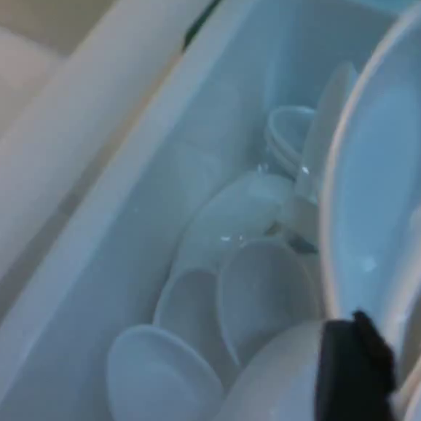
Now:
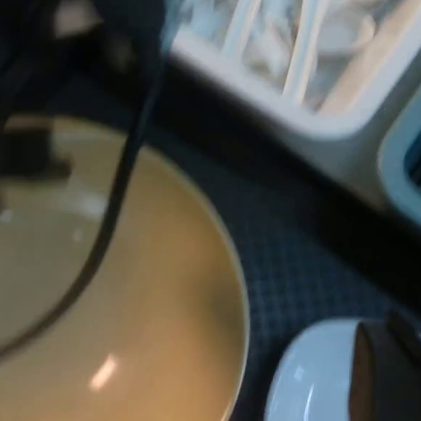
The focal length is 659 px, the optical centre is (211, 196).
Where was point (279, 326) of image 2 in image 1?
out of view
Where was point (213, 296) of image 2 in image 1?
out of view
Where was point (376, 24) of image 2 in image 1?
out of view
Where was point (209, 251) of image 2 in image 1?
out of view
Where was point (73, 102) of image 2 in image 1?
out of view
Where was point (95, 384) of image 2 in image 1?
out of view
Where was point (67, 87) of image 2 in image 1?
out of view
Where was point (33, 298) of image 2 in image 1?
out of view
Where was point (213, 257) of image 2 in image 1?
out of view
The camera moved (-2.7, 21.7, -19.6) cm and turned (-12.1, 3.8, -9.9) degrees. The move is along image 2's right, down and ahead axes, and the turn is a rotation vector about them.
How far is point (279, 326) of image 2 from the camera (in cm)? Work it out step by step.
Match in image 1: out of view, so can't triangulate
Depth ≈ 43.3 cm
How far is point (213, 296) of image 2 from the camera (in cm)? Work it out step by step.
Match in image 1: out of view, so can't triangulate
Depth ≈ 37.2 cm
